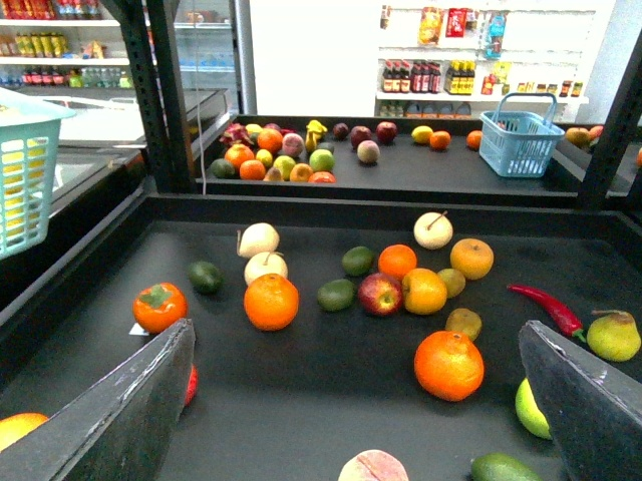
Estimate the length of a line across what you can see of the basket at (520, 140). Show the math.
Physical span ≈ 30.6 cm
Opposite edges: (483, 135), (563, 135)
Apparent span = 563 − 483 = 80 px
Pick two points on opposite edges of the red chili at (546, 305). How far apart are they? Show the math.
Physical span ≈ 15.0 cm
Opposite edges: (520, 284), (583, 334)
Apparent span = √((583 − 520)² + (334 − 284)²) = 80 px
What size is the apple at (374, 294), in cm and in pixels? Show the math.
Physical span ≈ 8.4 cm
Opposite edges: (357, 294), (402, 294)
Apparent span = 402 − 357 = 45 px
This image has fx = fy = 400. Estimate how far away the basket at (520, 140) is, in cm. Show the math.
Depth = focal length × physical span / apparent span = 400 × 30.6 / 80 = 153.0 cm
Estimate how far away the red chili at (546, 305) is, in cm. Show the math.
Depth = focal length × physical span / apparent span = 400 × 15.0 / 80 = 75.0 cm
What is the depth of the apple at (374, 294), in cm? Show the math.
Depth = focal length × physical span / apparent span = 400 × 8.4 / 45 = 74.7 cm
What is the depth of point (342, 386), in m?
0.62
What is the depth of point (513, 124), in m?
1.74
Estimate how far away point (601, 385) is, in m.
0.08
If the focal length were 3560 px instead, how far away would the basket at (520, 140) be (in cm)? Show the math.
Depth = focal length × physical span / apparent span = 3560 × 30.6 / 80 = 1361.7 cm
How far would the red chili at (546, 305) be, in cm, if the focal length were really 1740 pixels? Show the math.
Depth = focal length × physical span / apparent span = 1740 × 15.0 / 80 = 326.2 cm
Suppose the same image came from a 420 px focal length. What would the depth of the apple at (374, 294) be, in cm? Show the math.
Depth = focal length × physical span / apparent span = 420 × 8.4 / 45 = 78.4 cm
